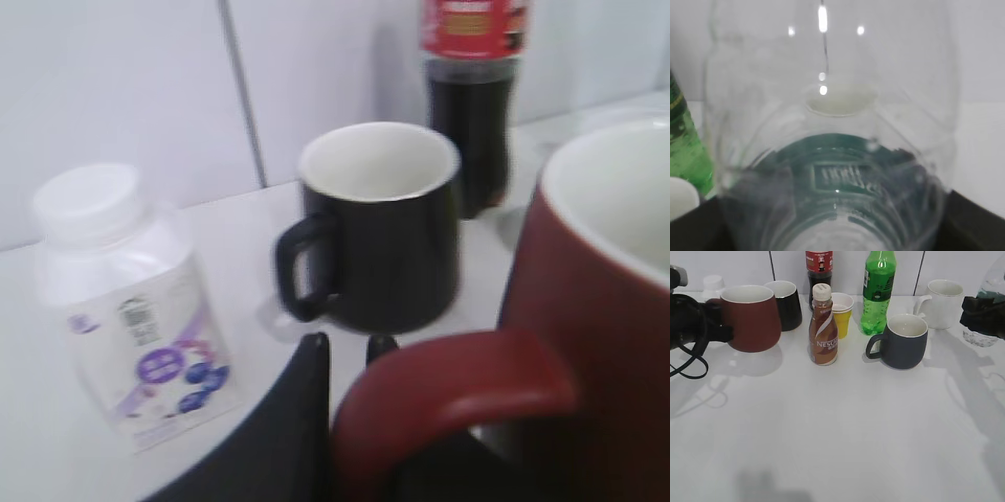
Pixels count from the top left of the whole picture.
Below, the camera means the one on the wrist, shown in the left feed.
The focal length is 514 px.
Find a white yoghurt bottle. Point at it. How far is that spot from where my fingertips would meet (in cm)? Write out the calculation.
Where the fingertips would meet: pixel (346, 384), depth ≈ 12.0 cm
White yoghurt bottle: pixel (130, 303), depth ≈ 19.2 cm
Ahead = object depth - fingertip depth = 19.2 - 12.0 = 7.2 cm
Right of the fingertips ≈ -7.9 cm
Down from the fingertips ≈ -0.9 cm
Distance = √(ahead² + right² + down²) = √(7.2² + (-7.9)² + (-0.9)²) = 10.7 cm
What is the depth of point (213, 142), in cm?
38.2
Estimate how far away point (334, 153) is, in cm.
28.6
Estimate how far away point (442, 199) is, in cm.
24.5
